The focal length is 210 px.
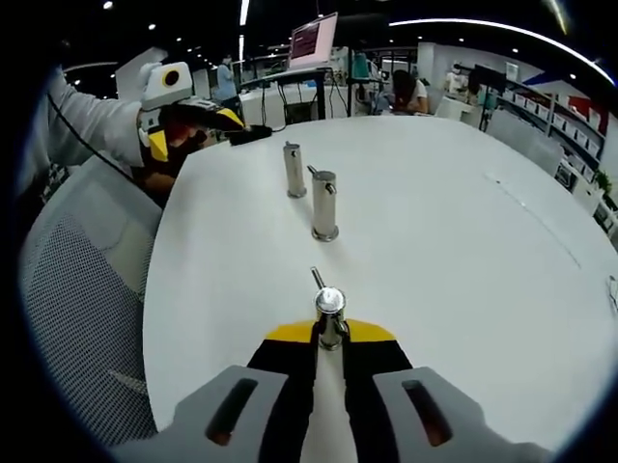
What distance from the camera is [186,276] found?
166 millimetres

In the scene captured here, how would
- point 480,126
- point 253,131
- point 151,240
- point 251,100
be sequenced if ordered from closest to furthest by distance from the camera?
point 151,240, point 253,131, point 251,100, point 480,126

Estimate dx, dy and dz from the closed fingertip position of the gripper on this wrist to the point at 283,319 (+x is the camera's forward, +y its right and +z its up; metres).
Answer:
(0.013, -0.032, -0.002)

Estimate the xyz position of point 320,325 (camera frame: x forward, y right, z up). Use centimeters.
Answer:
(10.2, -0.1, -5.0)

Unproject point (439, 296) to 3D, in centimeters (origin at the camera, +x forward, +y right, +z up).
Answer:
(14.2, 9.7, -5.3)

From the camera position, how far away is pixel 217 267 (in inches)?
6.86

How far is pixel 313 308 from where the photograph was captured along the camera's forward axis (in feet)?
0.475

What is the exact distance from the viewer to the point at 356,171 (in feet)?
0.976

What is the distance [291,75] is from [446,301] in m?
0.686

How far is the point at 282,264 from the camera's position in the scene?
0.176 m

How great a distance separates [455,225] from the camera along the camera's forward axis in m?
0.204

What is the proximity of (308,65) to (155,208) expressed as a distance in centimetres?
72.5

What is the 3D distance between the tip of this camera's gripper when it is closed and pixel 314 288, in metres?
0.037

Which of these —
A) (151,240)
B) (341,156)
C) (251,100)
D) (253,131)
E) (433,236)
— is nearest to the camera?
(433,236)

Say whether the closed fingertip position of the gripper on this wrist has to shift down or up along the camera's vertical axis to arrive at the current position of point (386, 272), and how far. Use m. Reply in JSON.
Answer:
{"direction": "up", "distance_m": 0.028}

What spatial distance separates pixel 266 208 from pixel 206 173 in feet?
0.655

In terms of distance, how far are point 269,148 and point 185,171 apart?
0.639ft

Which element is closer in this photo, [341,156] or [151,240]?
[151,240]

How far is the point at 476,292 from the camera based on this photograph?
0.139 meters

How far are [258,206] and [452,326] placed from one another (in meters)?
0.238

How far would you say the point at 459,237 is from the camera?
0.189 meters

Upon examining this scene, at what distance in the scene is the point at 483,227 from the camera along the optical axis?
0.199 metres

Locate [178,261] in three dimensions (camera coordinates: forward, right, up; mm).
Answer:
(179, -154, -31)

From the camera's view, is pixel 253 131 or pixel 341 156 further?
pixel 253 131

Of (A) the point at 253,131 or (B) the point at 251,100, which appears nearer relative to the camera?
(A) the point at 253,131

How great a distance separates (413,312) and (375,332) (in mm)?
62

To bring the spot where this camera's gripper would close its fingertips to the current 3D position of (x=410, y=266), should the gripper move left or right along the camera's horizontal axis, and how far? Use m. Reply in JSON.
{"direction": "right", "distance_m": 0.075}
